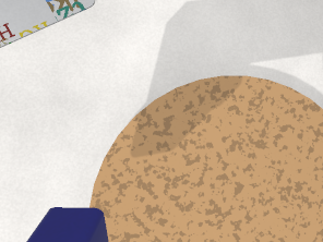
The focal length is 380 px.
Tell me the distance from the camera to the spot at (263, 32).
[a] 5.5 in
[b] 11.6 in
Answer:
a
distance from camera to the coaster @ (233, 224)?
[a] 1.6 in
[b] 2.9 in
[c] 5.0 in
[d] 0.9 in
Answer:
c
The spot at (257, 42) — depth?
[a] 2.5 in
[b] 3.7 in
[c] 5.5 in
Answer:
c
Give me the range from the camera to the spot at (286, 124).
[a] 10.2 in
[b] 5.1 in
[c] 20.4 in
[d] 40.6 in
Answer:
b
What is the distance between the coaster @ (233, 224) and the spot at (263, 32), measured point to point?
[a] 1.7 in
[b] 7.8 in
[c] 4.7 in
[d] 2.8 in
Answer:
d
